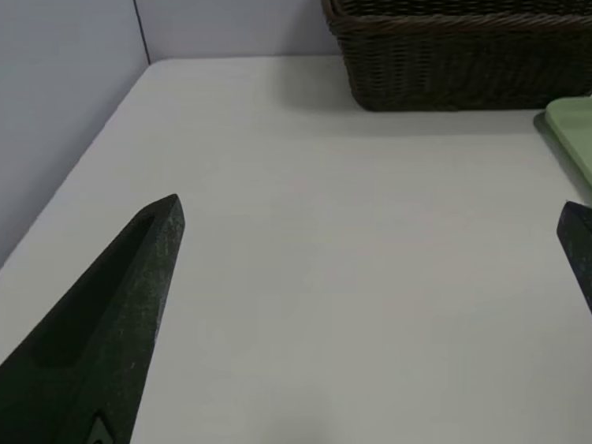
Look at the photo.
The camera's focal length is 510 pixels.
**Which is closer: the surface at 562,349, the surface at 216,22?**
the surface at 562,349

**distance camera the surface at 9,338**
30.6 cm

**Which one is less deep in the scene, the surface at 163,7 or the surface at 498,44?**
the surface at 498,44

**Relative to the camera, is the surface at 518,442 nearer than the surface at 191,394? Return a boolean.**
true

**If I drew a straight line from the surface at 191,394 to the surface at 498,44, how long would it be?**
37.0 cm

